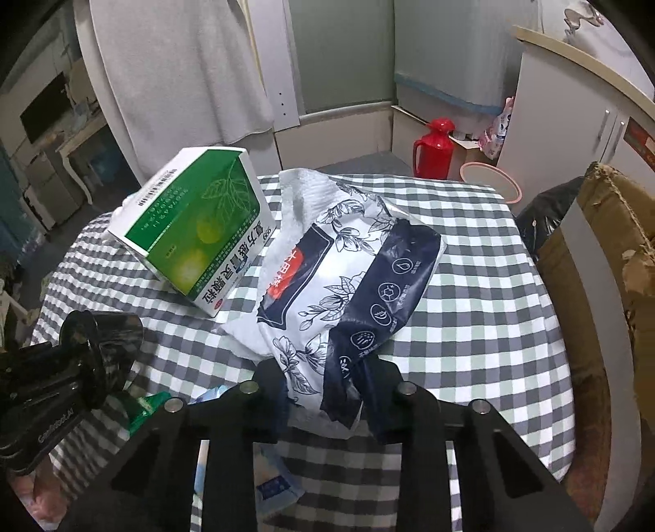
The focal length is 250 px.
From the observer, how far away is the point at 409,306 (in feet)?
0.321

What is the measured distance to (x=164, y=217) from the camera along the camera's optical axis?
113 millimetres

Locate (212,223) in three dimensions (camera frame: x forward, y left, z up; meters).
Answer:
(0.135, 0.067, 0.030)

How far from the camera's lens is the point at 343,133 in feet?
3.408

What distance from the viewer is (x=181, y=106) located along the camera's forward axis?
0.624 meters

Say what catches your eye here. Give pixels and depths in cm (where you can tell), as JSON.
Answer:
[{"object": "cardboard box", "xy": [594, 253]}, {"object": "black bag", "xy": [545, 213]}, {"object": "red thermos", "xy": [434, 147], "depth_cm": 69.9}, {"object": "pink basin", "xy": [491, 180], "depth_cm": 69.1}]

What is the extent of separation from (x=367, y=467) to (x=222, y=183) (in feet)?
0.573

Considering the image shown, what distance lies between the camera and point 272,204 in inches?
8.35

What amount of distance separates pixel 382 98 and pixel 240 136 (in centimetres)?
67.7

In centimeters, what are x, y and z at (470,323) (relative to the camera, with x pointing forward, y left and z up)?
(13.8, -8.9, -3.1)

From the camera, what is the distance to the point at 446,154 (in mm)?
708

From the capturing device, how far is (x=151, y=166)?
706mm

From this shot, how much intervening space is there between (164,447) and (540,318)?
20.7cm

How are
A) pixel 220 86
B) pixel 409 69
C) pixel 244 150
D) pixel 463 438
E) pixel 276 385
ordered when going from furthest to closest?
pixel 409 69 > pixel 220 86 > pixel 244 150 > pixel 276 385 > pixel 463 438

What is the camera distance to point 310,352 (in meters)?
0.094

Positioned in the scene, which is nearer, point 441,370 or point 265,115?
point 441,370

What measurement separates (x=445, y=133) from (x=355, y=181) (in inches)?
27.02

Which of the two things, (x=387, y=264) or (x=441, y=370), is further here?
(x=441, y=370)
